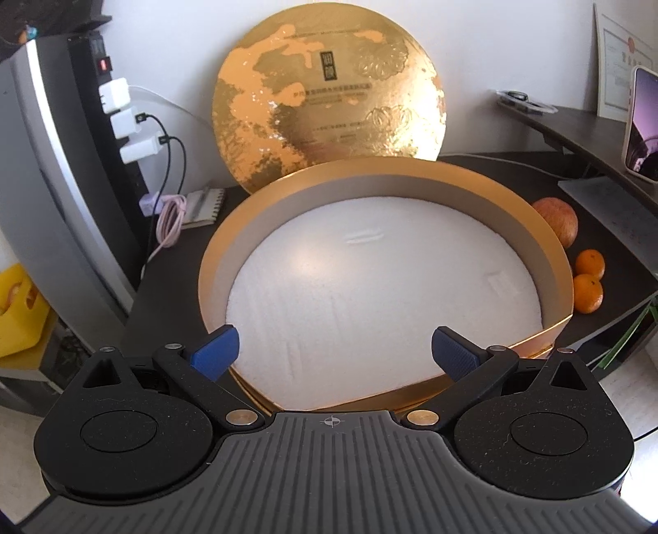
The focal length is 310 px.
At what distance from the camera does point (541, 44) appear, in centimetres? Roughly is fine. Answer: approx. 45 cm
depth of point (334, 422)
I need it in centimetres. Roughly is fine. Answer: approx. 6 cm
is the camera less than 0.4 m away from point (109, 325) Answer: no
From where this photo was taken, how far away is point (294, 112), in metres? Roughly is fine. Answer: approx. 0.42 m
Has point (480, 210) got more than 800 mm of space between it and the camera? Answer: no
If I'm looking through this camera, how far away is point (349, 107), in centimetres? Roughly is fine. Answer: approx. 43 cm
